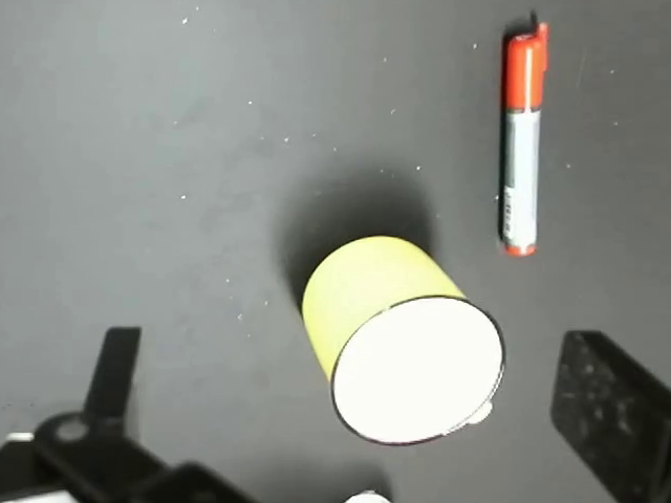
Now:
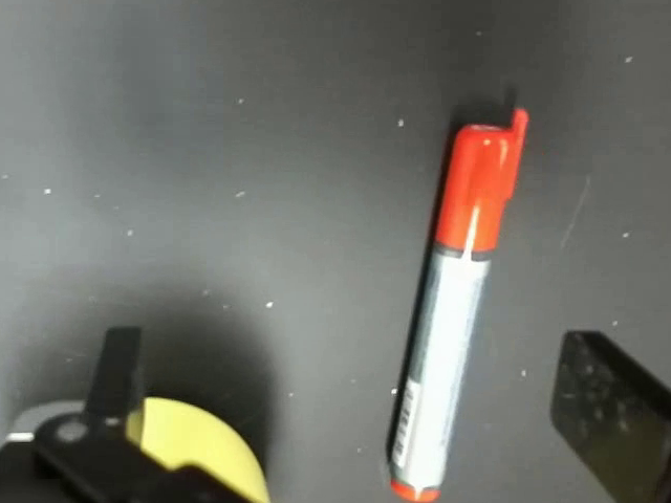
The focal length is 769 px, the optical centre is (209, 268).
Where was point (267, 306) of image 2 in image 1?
[417, 169]
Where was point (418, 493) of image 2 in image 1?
[524, 249]
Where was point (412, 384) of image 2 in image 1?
[508, 189]
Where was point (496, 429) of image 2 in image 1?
[559, 202]
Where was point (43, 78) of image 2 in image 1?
[277, 77]
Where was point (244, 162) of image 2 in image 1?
[392, 92]
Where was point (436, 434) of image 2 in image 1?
[528, 213]
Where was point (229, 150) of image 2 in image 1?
[383, 88]
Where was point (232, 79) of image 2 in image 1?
[379, 48]
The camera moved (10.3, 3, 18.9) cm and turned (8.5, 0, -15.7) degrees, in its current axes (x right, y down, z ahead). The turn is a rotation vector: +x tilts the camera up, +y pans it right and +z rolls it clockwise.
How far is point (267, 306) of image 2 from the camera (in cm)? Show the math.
Match in image 1: (417, 169)
Lens distortion: small
With the camera's turn undone = (417, 169) rotated by (-8.5, 0, 15.7) degrees = (420, 342)
Disparity in x = 420 − 267 = 153 px
Pixels from centre = 420 − 209 = 211 px
Depth = (focal length × move right − pixels from centre × move ahead) / disparity = (769 × 10.3 − 211 × 18.9) / 153 = (7920.7 − 3987.9) / 153 = 3932.8 / 153 = 25.7 cm
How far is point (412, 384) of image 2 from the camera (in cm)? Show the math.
Match in image 1: (508, 189)
Lens distortion: small
With the camera's turn undone = (508, 189) rotated by (-8.5, 0, 15.7) degrees = (504, 386)
Disparity in x = 504 − 412 = 92 px
Pixels from centre = 504 − 209 = 295 px
Depth = (focal length × move right − pixels from centre × move ahead) / disparity = (769 × 10.3 − 295 × 18.9) / 92 = (7920.7 − 5575.5) / 92 = 2345.2 / 92 = 25.5 cm
